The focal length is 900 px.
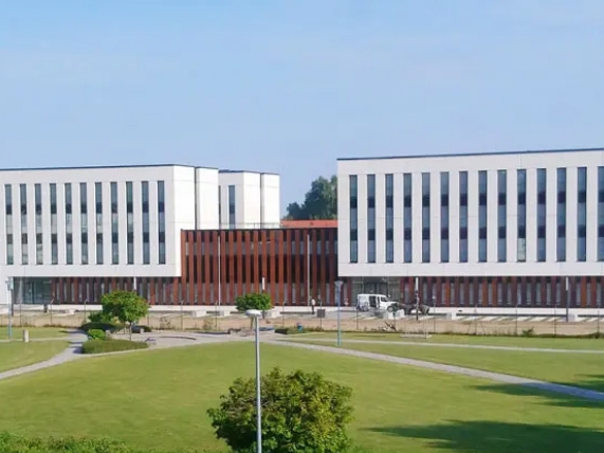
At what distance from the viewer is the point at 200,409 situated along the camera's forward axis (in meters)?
37.4

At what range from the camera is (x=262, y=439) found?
24185mm

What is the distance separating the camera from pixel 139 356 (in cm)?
5636

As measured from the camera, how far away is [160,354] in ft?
187

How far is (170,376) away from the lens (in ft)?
154

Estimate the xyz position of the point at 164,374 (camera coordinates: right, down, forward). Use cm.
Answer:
(-730, 784, 4770)

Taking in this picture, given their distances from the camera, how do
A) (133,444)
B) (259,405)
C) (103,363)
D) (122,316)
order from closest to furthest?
(259,405), (133,444), (103,363), (122,316)

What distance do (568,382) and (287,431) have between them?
24.4 meters

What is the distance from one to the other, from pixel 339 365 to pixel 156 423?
59.6ft

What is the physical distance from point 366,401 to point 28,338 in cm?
3568

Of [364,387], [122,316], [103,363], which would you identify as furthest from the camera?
[122,316]

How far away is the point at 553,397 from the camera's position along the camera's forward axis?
130 ft

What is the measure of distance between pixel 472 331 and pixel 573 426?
35.3 meters

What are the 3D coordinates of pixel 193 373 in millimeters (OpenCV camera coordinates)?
(-5822, 7836, 48013)

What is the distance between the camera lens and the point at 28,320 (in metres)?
78.9

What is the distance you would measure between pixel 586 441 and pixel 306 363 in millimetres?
23173

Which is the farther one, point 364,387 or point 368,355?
point 368,355

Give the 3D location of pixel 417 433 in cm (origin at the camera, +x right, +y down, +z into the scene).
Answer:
(411, 738, 3187)

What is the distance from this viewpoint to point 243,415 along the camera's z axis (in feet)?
80.3

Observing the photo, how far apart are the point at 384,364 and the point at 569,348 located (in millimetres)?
15295

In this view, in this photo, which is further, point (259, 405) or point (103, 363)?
point (103, 363)

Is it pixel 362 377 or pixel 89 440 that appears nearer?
pixel 89 440

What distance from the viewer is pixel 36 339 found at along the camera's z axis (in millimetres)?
67891
